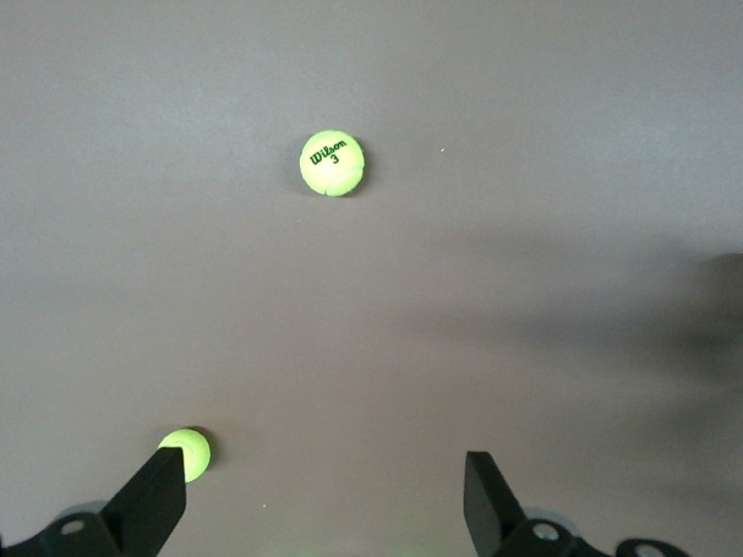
in gripper frame, up/down to the tennis ball @ (331, 159)?
1. up by 0.176 meters
2. down by 0.176 meters
=> 1. up by 0.176 meters
Going 0.8 meters along the direction the fingers point: short of the tennis ball @ (331, 159) still?
1. No
2. Yes
=> 1. No
